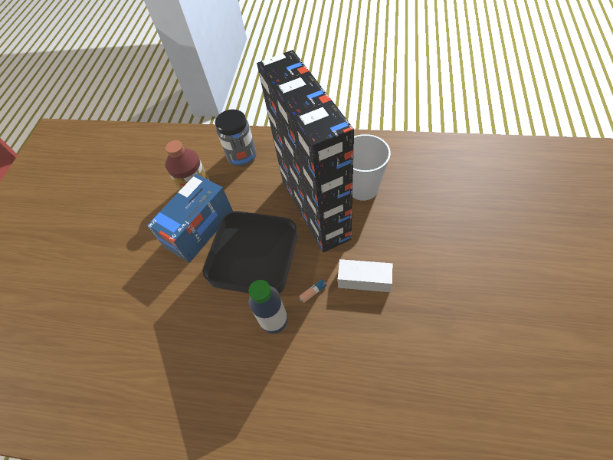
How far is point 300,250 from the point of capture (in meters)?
0.722

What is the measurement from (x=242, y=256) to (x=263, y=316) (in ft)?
0.583

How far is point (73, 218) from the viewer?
2.644 ft

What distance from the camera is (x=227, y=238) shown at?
746mm

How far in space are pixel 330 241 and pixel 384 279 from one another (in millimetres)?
116

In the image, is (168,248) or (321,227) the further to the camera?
(168,248)

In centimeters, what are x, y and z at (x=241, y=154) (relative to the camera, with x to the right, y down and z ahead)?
(-13.2, -15.4, 80.4)

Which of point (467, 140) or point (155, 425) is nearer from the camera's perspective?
point (155, 425)

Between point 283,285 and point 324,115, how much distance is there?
0.303 m

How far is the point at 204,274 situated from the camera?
2.249 ft

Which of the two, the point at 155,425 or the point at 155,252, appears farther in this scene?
the point at 155,252

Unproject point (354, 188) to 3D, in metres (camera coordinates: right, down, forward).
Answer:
(0.089, -0.078, 0.736)

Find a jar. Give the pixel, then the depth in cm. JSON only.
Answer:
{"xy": [235, 137], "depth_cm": 76.4}

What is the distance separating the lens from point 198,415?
0.591 meters

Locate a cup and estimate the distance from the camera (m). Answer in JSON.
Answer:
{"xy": [368, 159], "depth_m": 0.759}

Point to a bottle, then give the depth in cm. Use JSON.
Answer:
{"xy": [267, 307], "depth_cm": 56.1}

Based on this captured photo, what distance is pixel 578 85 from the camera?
5.687 feet

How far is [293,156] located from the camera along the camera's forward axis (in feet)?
1.981

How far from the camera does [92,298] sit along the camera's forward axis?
707 millimetres

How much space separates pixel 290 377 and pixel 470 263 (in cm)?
35.9
